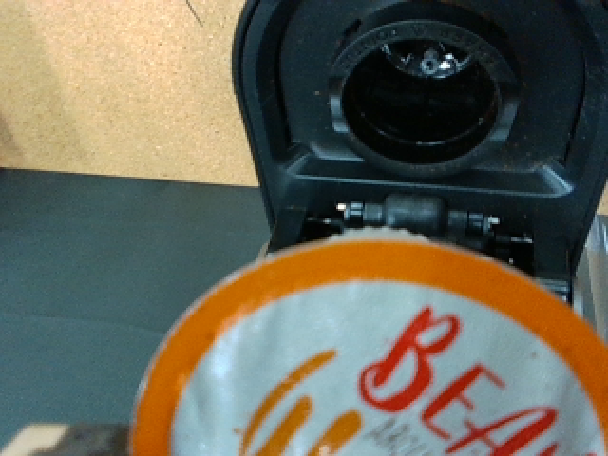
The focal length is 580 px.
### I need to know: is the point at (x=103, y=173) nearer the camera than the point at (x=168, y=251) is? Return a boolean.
False

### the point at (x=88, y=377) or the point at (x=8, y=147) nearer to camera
The point at (x=88, y=377).

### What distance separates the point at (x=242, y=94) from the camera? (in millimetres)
190 mm.

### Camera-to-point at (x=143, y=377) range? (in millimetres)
495 mm.

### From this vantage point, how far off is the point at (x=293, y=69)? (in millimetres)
191 mm.

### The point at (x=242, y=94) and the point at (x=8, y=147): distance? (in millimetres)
602 mm.

